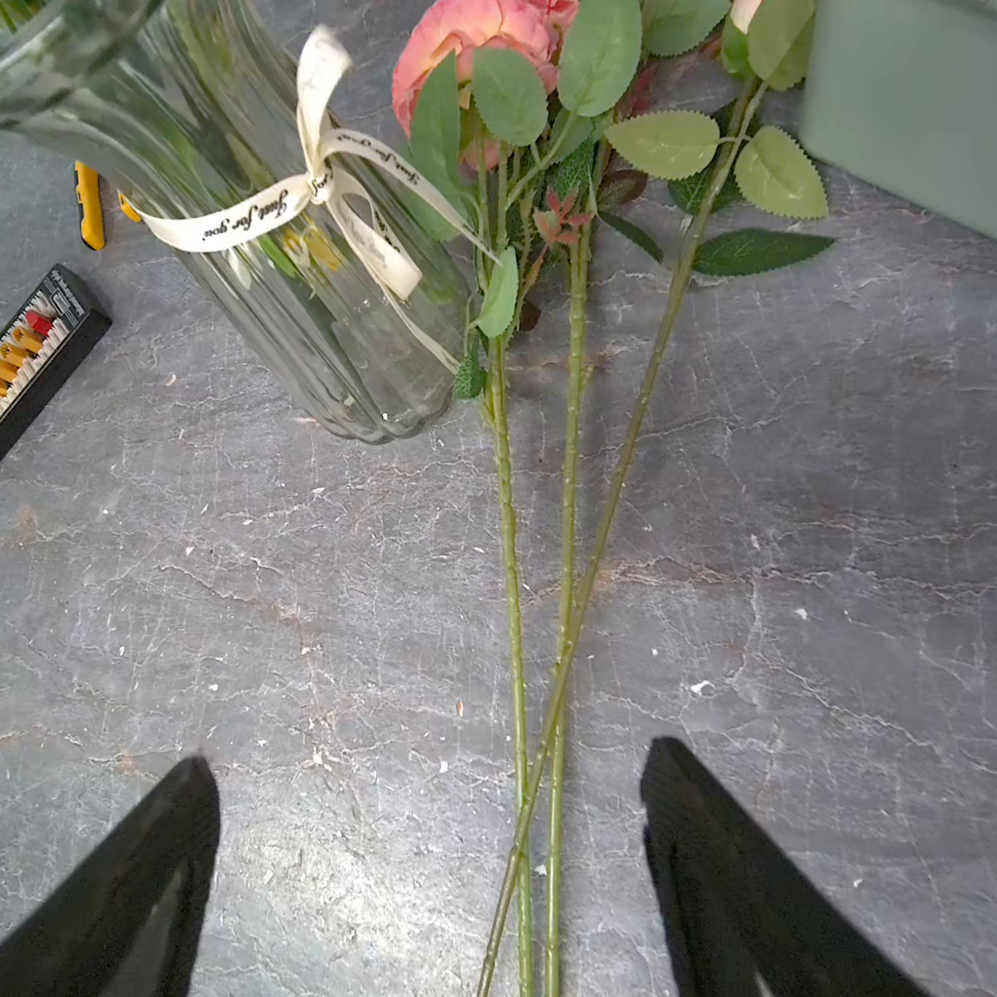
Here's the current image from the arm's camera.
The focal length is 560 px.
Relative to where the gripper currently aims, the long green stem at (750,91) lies 0.156 metres to the right and 0.125 metres up.
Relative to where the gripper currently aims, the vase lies 0.064 metres to the left and 0.107 metres up.
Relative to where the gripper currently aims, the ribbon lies 0.066 metres to the left and 0.075 metres up.
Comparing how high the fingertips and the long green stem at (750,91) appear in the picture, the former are lower.
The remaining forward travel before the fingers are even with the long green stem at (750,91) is 0.256 metres.
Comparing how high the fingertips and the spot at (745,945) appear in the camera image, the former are higher.
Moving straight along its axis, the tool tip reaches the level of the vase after 0.093 metres.
